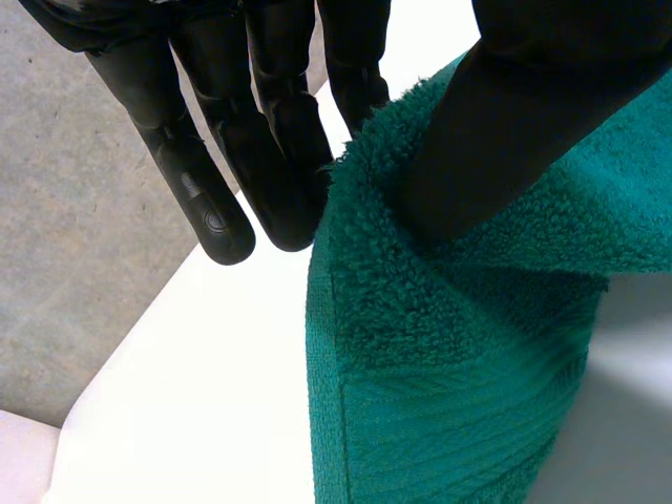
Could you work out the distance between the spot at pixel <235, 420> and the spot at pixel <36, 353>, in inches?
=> 18.8 inches
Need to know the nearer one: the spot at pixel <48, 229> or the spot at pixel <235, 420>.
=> the spot at pixel <235, 420>
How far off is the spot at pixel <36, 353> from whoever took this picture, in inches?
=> 24.1 inches
